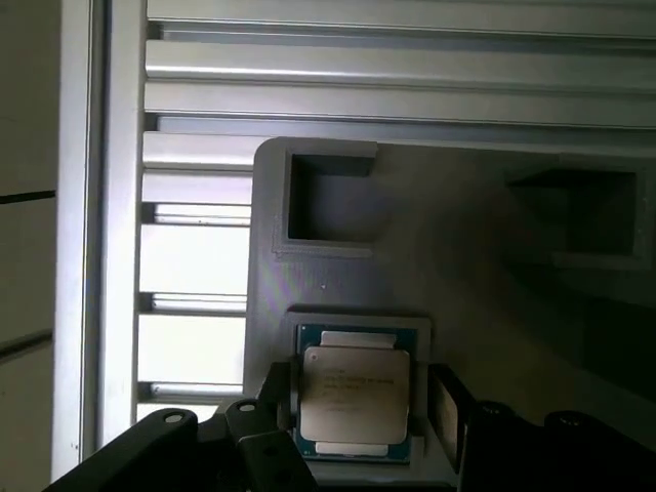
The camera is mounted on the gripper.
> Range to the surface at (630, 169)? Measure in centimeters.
About 13.4 cm from the camera.
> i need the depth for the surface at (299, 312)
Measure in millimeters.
I'd say 165 mm.
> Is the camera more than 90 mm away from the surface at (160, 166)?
Yep
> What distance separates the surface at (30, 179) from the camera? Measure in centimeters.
Its depth is about 102.4 cm.
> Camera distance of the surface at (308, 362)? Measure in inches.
Close to 6.2 in.
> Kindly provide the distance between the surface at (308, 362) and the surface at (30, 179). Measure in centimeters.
They're about 117.2 cm apart.
